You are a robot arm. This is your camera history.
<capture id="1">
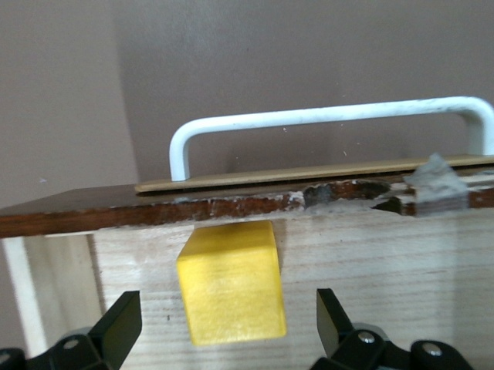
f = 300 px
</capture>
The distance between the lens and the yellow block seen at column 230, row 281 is 134 mm.
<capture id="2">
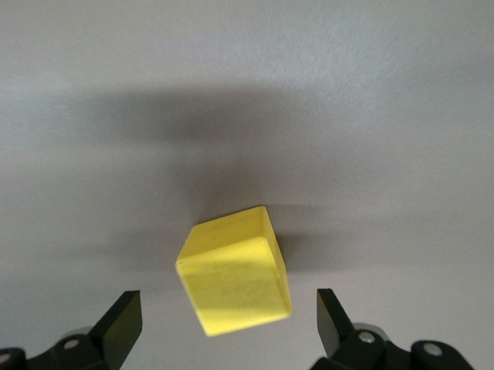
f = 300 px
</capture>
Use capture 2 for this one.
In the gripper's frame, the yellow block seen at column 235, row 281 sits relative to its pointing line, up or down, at 12 mm up.
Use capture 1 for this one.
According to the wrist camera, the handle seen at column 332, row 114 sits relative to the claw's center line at 96 mm up.
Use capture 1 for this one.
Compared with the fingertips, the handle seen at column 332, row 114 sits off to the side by 51 mm right.
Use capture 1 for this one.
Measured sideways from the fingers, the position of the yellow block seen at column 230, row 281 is 2 mm right.
